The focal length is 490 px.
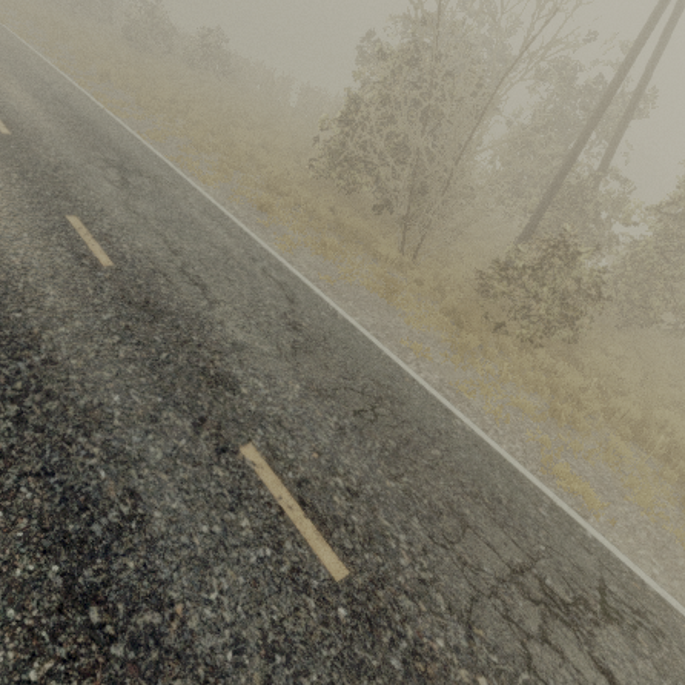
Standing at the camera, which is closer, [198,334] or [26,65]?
[198,334]

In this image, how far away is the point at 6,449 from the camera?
15.9ft

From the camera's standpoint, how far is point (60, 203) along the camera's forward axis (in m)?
8.87

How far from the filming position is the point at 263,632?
433 centimetres

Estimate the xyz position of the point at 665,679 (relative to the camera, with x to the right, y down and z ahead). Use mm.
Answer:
(3261, 3357, 5376)

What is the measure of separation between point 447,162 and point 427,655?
1038cm

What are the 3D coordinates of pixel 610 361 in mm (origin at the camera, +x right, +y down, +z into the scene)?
(6365, 394, 11818)

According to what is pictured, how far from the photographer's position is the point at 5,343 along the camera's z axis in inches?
230

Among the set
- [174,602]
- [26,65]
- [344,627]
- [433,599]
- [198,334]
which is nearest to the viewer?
[174,602]

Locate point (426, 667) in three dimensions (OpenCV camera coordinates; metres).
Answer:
(0.72, 2.76, 4.56)

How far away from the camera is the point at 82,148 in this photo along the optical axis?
11431 millimetres

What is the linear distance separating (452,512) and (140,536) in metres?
3.50

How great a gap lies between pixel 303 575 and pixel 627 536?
5057 mm

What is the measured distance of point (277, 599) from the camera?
4572mm

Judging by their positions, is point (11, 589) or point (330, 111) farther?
point (330, 111)

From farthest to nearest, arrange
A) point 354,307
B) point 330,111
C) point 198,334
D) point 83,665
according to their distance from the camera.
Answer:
point 330,111
point 354,307
point 198,334
point 83,665

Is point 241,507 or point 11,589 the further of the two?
point 241,507

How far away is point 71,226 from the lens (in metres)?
8.36

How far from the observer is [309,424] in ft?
21.2

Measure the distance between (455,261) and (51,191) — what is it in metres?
10.2

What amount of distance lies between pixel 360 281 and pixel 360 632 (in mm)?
7637

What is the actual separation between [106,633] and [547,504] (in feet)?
18.0

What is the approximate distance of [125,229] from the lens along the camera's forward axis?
8.92 m
